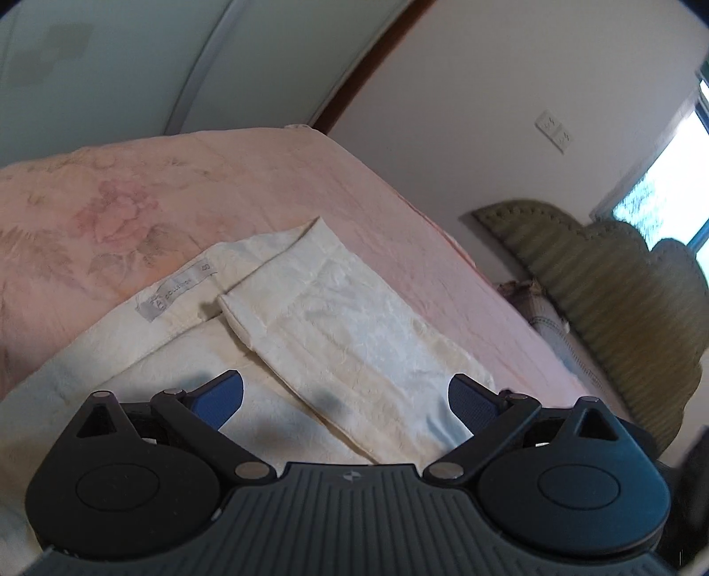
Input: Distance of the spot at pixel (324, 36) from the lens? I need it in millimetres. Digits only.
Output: 850
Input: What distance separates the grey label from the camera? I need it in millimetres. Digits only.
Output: 177
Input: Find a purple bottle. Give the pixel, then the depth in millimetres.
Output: No purple bottle in this image
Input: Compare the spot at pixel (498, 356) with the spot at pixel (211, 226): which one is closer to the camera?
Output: spot at pixel (211, 226)
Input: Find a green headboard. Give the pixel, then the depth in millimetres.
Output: (620, 283), 1154 millimeters
